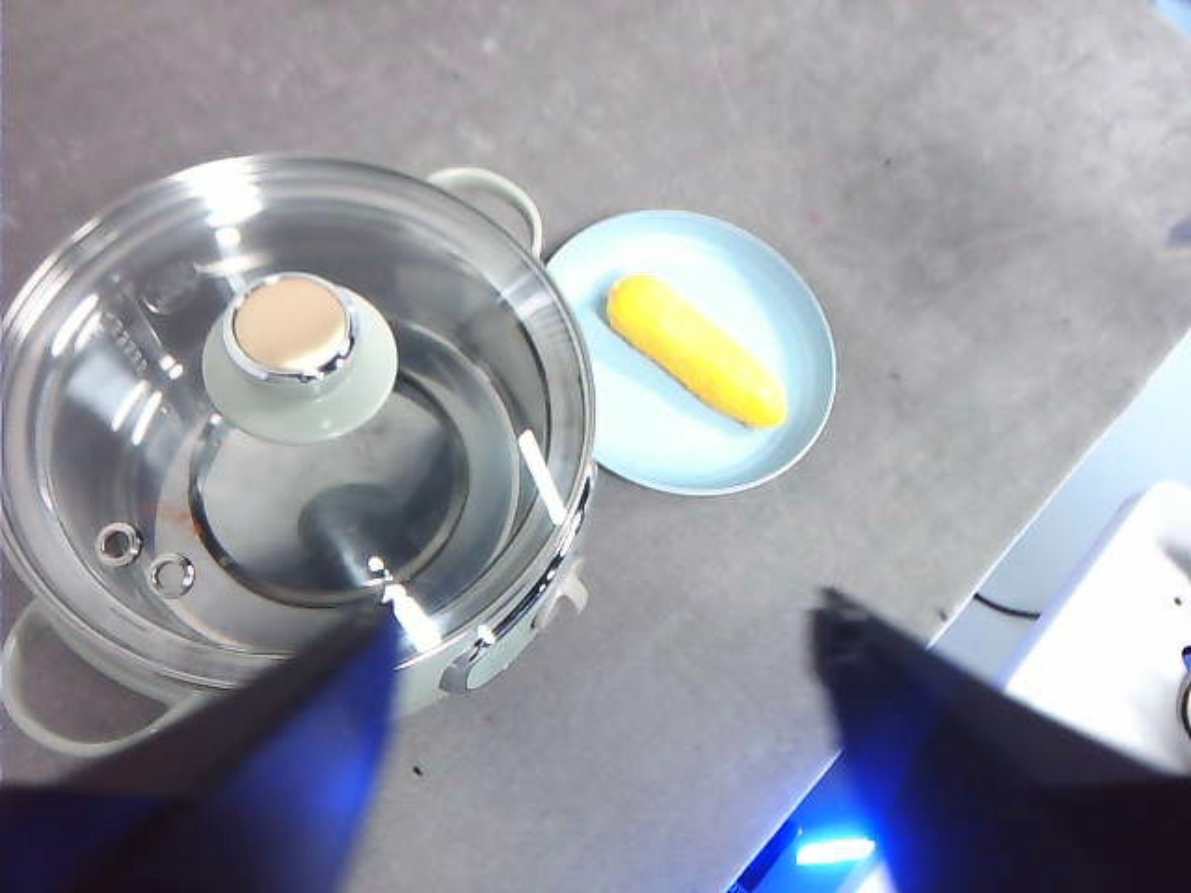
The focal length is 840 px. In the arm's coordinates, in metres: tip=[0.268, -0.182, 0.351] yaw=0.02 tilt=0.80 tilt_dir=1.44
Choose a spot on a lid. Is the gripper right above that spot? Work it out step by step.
Lid: at (289, 402)
Spot straight below the gripper: (510, 774)
Error right in the picture ≈ -0.095 m
Error up in the picture ≈ 0.118 m
Picture right, in the arm's axes = (cos(yaw), sin(yaw)) = (cos(0.02), sin(0.02)) = (1.000, 0.020)
Picture up, in the arm's axes = (-sin(yaw), cos(yaw)) = (-0.020, 1.000)
Move = error right * picture right + error up * picture up = -0.095 * (1.000, 0.020) + 0.118 * (-0.020, 1.000) = (-0.097, 0.116) m
Goal = tip + move = (0.268, -0.182) + (-0.097, 0.116) = (0.171, -0.066) m
Length of the move = sqrt((-0.097)^2 + 0.116^2) = 0.151 m
Lined up (within 0.02 m)? 0.151 >= 0.02, so no
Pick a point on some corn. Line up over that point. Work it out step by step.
Corn: at (698, 350)
Spot straight below the gripper: (510, 774)
Error right in the picture ≈ 0.102 m
Error up in the picture ≈ 0.239 m
Picture right, in the arm's axes = (cos(yaw), sin(yaw)) = (cos(0.02), sin(0.02)) = (1.000, 0.020)
Picture up, in the arm's axes = (-sin(yaw), cos(yaw)) = (-0.020, 1.000)
Move = error right * picture right + error up * picture up = 0.102 * (1.000, 0.020) + 0.239 * (-0.020, 1.000) = (0.097, 0.241) m
Goal = tip + move = (0.268, -0.182) + (0.097, 0.241) = (0.365, 0.059) m
Length of the move = sqrt(0.097^2 + 0.241^2) = 0.260 m
Already lined up (within 0.02 m)? 0.260 >= 0.02, so no
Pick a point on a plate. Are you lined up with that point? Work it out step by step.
Plate: at (642, 439)
Spot straight below the gripper: (510, 774)
Error right in the picture ≈ 0.072 m
Error up in the picture ≈ 0.191 m
Picture right, in the arm's axes = (cos(yaw), sin(yaw)) = (cos(0.02), sin(0.02)) = (1.000, 0.020)
Picture up, in the arm's axes = (-sin(yaw), cos(yaw)) = (-0.020, 1.000)
Move = error right * picture right + error up * picture up = 0.072 * (1.000, 0.020) + 0.191 * (-0.020, 1.000) = (0.068, 0.192) m
Goal = tip + move = (0.268, -0.182) + (0.068, 0.192) = (0.336, 0.010) m
Length of the move = sqrt(0.068^2 + 0.192^2) = 0.204 m
Lined up (within 0.02 m)? 0.204 >= 0.02, so no
